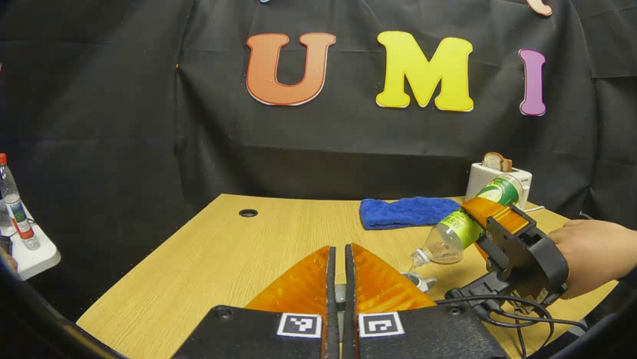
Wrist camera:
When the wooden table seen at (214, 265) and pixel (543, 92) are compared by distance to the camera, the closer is the wooden table seen at (214, 265).
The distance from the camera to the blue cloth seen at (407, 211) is 642 mm.
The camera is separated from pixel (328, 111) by 739 mm.
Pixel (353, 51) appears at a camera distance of 694 mm.
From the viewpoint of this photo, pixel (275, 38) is 710 mm away.
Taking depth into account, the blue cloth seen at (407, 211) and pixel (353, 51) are 593 mm apart.
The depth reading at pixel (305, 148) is 766 mm.
